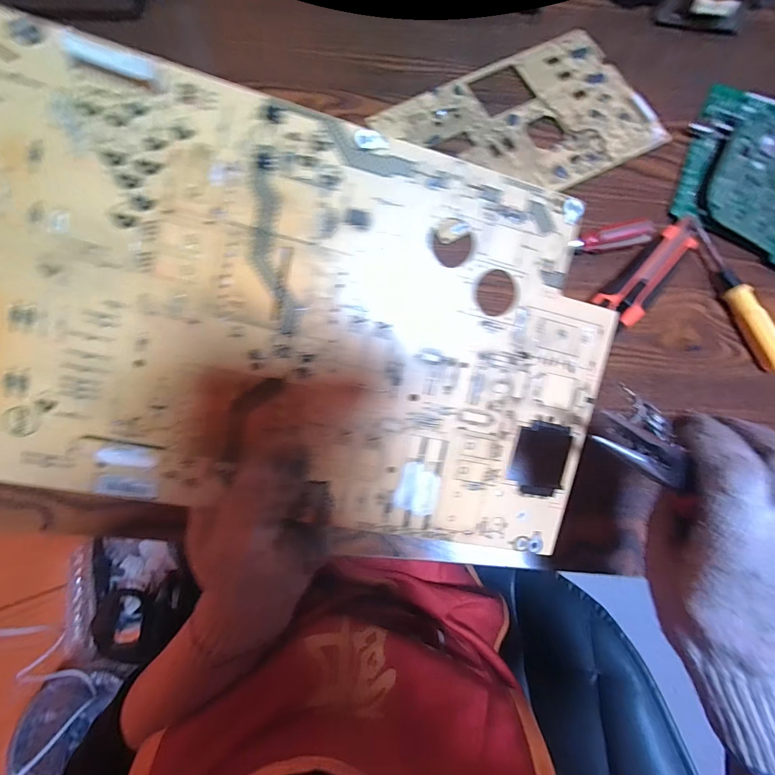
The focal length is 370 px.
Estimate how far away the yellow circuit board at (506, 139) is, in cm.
38.8
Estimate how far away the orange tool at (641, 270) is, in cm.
35.0
